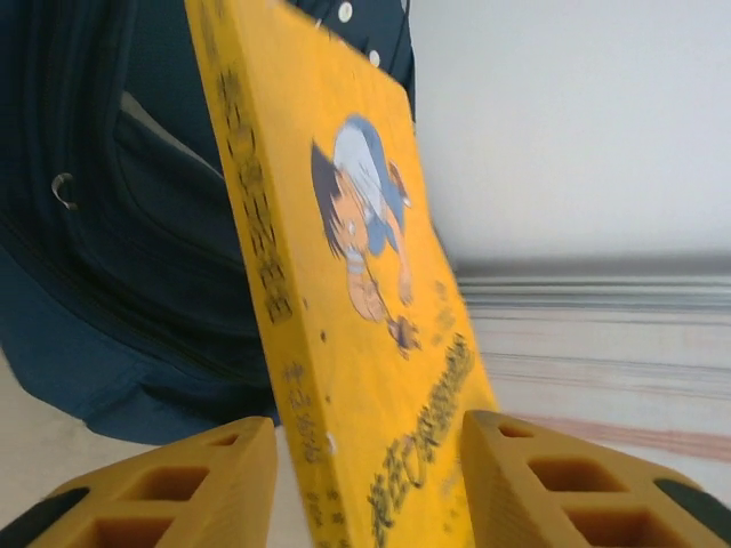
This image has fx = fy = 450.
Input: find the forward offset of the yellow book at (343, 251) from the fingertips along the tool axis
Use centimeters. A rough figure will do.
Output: 5 cm
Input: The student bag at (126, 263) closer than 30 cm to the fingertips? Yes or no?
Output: yes
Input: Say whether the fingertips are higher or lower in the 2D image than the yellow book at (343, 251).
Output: lower
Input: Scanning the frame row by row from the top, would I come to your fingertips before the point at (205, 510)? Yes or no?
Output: yes
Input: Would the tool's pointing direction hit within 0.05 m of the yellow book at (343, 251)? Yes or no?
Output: yes
